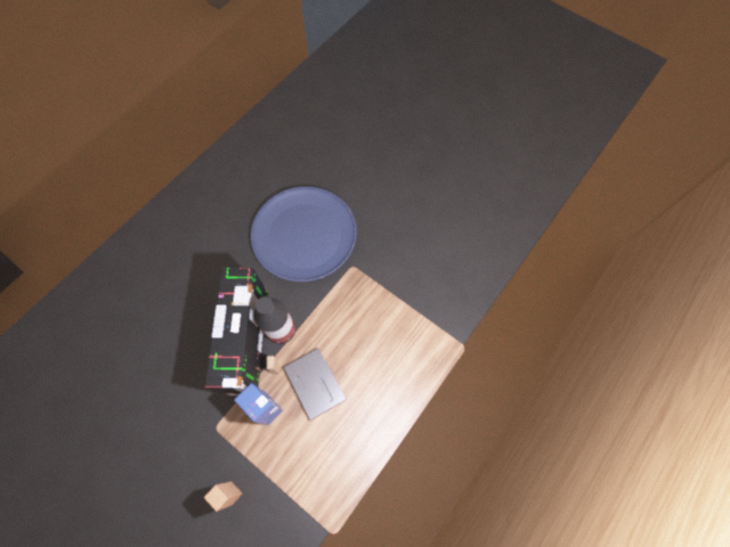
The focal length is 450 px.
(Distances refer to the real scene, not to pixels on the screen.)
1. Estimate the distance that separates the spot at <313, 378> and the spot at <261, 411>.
150mm.
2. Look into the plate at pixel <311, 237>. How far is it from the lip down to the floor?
18mm.
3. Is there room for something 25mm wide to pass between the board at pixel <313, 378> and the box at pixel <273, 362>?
No.
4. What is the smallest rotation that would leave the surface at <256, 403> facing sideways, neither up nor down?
90 deg.
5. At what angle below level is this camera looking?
69 deg.
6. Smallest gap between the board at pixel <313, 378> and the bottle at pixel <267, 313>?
46mm.
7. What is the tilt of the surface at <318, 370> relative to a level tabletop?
0 deg.
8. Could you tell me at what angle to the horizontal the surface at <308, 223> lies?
0 deg.
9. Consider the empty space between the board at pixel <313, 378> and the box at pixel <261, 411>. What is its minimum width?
38mm.
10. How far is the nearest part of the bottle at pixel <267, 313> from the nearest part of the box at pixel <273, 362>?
36mm.
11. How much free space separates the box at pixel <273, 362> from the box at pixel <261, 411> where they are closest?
37mm.
